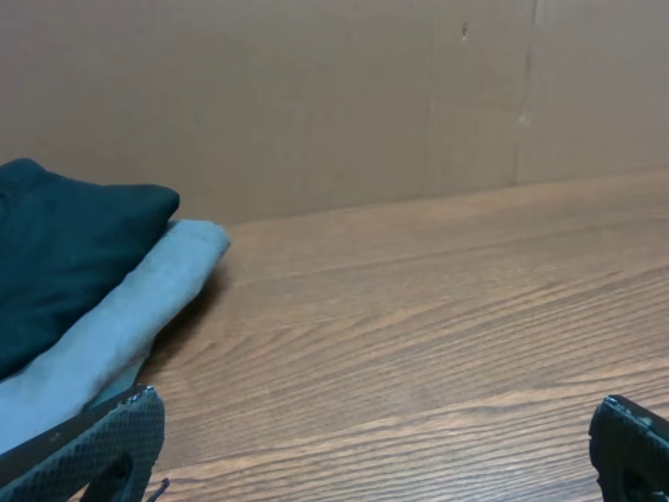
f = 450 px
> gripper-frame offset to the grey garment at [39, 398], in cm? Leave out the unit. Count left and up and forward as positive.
[+19.8, -12.0, +12.6]
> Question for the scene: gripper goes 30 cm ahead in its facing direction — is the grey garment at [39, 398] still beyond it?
no
